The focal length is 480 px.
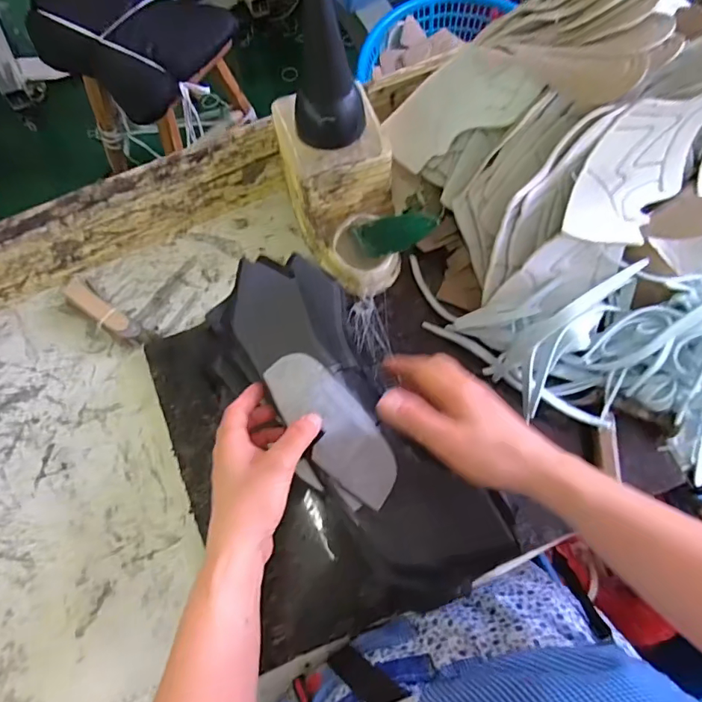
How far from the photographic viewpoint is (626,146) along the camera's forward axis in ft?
1.493

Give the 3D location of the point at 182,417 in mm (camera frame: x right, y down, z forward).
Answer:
(-182, 71, 514)

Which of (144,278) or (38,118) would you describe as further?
(38,118)

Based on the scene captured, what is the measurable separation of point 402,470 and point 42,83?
5.992ft

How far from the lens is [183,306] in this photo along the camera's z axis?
0.565m

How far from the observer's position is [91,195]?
513 mm

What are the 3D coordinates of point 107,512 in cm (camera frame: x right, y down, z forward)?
(-25.8, 17.1, 50.5)

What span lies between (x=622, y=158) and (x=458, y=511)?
37.0cm

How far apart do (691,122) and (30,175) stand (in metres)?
1.830

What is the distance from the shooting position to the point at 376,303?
1.792 feet

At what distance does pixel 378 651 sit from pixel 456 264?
0.398 meters

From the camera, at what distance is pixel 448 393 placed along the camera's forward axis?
0.370 meters

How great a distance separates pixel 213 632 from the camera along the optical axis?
29.7cm

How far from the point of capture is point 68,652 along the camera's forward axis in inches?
18.63

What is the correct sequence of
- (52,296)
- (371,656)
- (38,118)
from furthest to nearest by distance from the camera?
1. (38,118)
2. (52,296)
3. (371,656)

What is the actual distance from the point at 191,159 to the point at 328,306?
0.247 metres

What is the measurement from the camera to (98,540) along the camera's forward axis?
498 millimetres

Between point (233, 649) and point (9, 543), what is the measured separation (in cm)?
34.5

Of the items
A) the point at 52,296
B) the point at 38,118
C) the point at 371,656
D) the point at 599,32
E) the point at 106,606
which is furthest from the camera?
the point at 38,118

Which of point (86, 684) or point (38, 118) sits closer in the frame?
point (86, 684)

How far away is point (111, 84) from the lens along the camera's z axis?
105.8cm

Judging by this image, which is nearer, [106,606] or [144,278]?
[106,606]

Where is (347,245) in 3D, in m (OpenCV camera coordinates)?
(-0.004, -0.120, 0.540)
